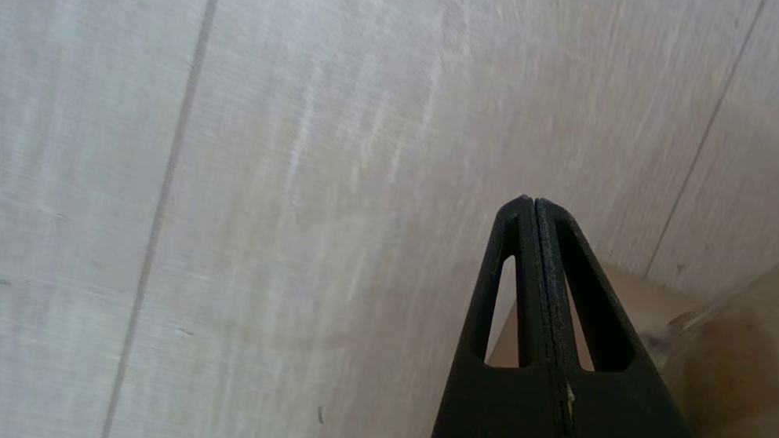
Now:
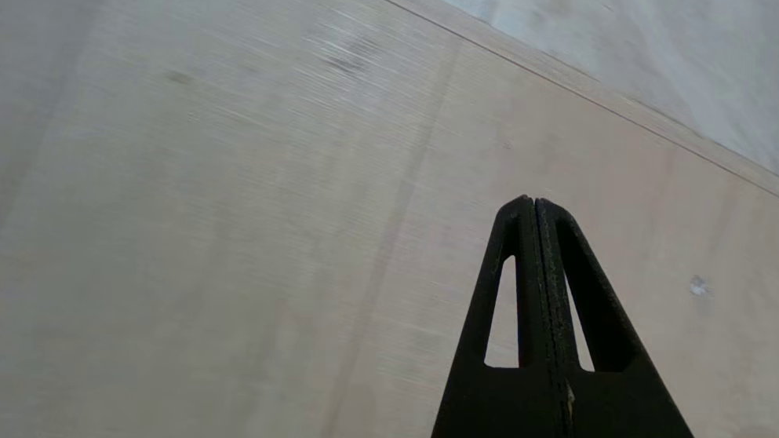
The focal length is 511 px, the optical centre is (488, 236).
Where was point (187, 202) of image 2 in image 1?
out of view
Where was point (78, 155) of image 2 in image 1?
out of view
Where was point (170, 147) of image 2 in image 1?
out of view
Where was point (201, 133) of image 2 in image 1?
out of view
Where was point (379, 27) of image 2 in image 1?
out of view
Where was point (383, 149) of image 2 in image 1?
out of view
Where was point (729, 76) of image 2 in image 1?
out of view
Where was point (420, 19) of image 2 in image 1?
out of view
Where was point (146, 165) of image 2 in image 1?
out of view
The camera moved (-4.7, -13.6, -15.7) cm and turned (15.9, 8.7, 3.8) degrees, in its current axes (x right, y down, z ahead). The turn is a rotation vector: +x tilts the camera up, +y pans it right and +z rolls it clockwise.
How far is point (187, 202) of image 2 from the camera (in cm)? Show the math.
Match in image 1: out of view, so can't triangulate
Depth: about 23.0 cm
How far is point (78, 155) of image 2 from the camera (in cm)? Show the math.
Match in image 1: out of view, so can't triangulate
Depth: about 21.3 cm
